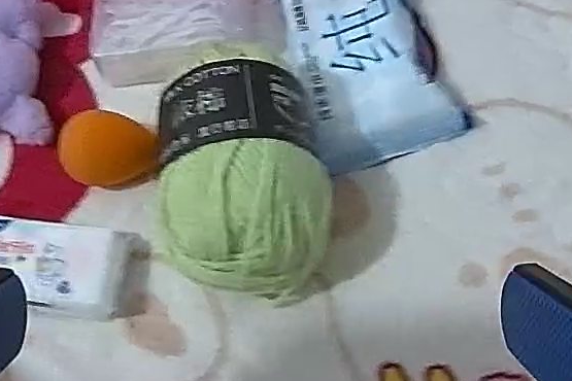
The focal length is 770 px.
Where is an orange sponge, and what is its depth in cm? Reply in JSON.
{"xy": [105, 148], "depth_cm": 38.6}
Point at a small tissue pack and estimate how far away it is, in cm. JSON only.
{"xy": [58, 263], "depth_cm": 35.5}
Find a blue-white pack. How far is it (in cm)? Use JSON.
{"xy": [367, 64], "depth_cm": 39.7}
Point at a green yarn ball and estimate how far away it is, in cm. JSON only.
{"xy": [244, 186], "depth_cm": 31.4}
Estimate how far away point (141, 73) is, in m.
0.434
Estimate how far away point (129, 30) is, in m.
0.432
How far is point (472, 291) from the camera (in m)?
0.330
